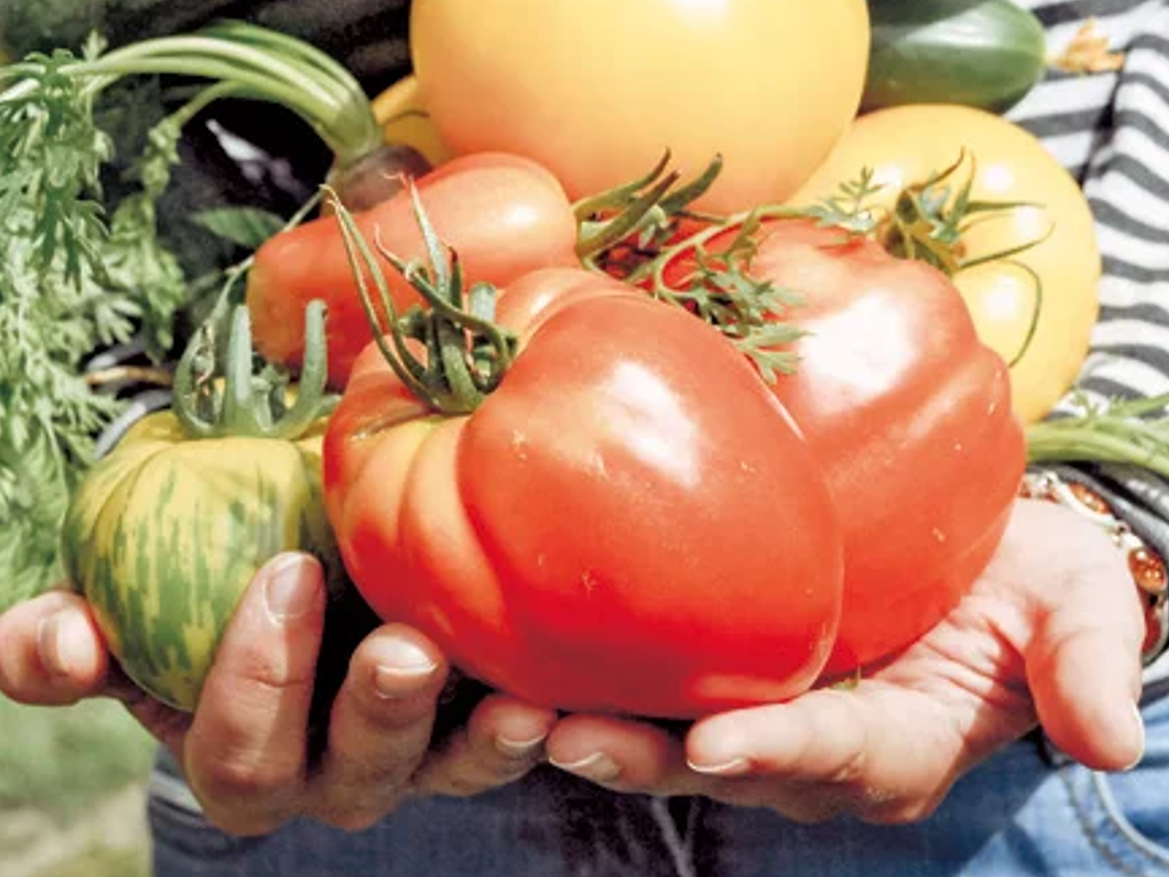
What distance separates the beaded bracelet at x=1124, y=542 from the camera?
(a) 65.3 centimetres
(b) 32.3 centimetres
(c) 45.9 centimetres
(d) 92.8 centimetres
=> a
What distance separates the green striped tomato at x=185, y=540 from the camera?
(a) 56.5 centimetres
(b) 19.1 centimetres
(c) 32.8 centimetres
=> a
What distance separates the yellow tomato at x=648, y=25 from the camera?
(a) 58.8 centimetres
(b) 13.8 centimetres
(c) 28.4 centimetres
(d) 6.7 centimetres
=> a
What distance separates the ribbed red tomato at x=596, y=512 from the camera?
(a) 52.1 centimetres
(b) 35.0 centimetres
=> a
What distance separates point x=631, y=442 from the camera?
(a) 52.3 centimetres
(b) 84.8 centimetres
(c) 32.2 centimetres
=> a
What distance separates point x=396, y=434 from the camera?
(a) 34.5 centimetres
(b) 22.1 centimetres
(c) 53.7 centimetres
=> c
